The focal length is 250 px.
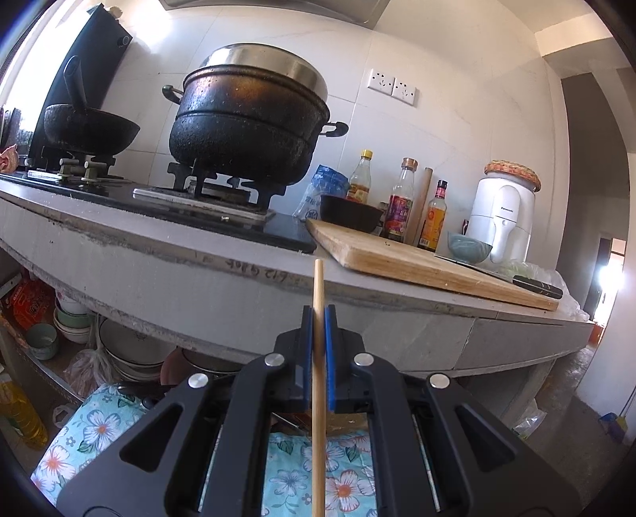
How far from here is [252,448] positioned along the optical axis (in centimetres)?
4.2

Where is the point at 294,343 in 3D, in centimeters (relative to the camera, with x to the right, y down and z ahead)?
(-1.0, 3.6, 9.2)

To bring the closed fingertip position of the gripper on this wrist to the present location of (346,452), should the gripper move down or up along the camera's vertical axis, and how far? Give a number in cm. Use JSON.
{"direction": "down", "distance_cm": 26.6}

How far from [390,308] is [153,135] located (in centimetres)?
85.7

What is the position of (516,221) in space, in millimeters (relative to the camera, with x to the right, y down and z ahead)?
(542, -88, 508)

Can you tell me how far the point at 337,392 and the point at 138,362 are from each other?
0.52 meters

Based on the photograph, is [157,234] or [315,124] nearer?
[157,234]

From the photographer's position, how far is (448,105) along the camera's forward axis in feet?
2.31

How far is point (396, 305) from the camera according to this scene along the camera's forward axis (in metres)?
0.17

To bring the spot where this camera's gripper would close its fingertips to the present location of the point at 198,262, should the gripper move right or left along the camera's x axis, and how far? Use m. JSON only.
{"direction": "left", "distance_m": 0.079}

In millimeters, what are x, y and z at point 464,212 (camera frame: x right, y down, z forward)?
(531, -148, 779)

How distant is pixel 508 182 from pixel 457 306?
624 mm

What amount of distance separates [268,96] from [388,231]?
1.411 ft

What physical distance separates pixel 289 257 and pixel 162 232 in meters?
0.11

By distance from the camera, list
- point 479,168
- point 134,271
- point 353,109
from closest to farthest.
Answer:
point 134,271
point 353,109
point 479,168

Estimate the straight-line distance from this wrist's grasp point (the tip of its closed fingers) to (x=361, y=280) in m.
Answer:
0.06

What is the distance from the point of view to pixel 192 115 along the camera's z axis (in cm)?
28.4

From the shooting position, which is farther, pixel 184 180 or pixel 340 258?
pixel 184 180

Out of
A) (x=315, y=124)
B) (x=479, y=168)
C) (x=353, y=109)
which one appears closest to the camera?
(x=315, y=124)

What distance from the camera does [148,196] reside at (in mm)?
268

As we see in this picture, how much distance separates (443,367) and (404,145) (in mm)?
712

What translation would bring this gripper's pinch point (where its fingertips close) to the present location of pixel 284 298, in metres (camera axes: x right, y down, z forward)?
(-0.023, -0.005, 0.027)

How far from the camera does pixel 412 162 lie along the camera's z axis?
572 millimetres

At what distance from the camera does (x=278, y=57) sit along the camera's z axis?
0.28 meters

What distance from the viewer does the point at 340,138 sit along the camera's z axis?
68.4cm

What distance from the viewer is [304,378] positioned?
7.4 centimetres

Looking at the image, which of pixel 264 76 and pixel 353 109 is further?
pixel 353 109
